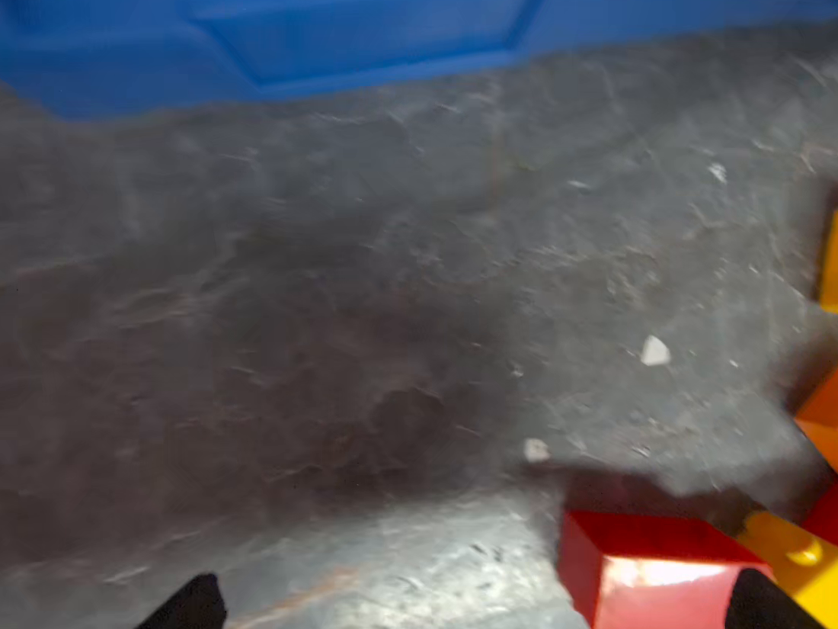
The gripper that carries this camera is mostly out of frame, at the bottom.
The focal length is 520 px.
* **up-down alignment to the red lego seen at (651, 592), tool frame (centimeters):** down: 3.1
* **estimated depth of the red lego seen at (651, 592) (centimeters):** 13.1
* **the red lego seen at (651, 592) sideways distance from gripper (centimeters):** right: 4.6
